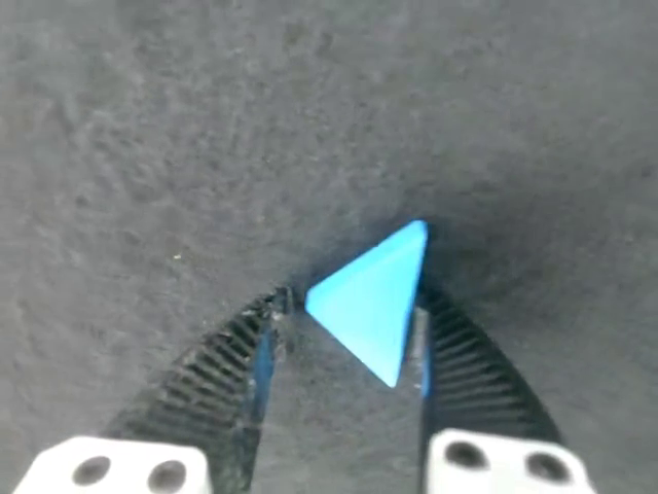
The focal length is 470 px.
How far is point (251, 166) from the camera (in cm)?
9.7
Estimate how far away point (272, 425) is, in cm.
14.5
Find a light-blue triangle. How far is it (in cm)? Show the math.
Pixel: (362, 304)
Edges: (316, 285), (412, 304)
Span in the image = sqrt((412 - 316)**2 + (304 - 285)**2) = 98 px
True span ~ 2.3 cm
Depth = focal length * true span / span in the image = 470 * 2.3 / 98 = 11.0 cm
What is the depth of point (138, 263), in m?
0.114
